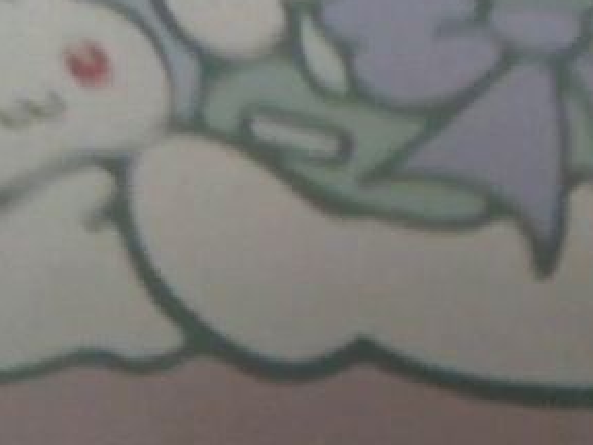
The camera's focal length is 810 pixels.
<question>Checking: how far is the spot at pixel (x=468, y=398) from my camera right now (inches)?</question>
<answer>roughly 1.9 inches</answer>
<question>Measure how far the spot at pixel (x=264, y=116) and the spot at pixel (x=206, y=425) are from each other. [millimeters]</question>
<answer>roughly 19 millimeters</answer>
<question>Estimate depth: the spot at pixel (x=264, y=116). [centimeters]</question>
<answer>roughly 4.8 centimeters</answer>
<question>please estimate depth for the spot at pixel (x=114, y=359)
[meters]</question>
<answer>roughly 0.050 meters</answer>
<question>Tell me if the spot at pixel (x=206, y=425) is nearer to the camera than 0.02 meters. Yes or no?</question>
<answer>no</answer>
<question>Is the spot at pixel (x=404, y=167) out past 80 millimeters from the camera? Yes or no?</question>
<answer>no</answer>
